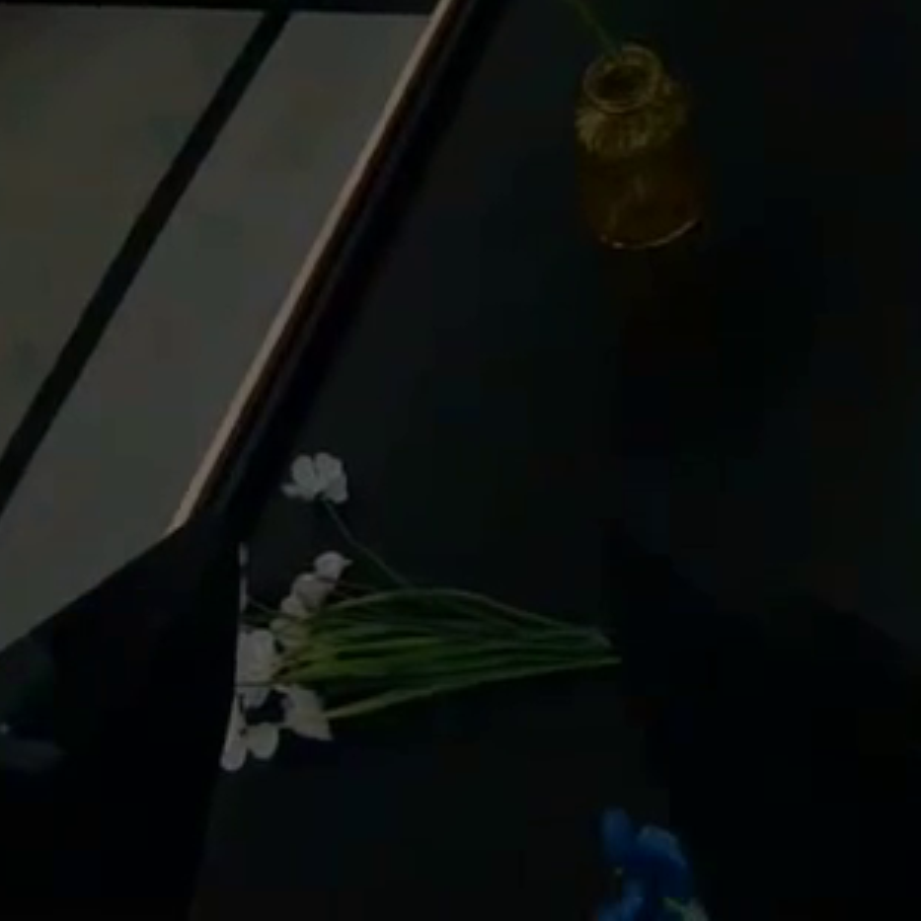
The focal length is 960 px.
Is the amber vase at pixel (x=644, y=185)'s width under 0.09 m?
yes
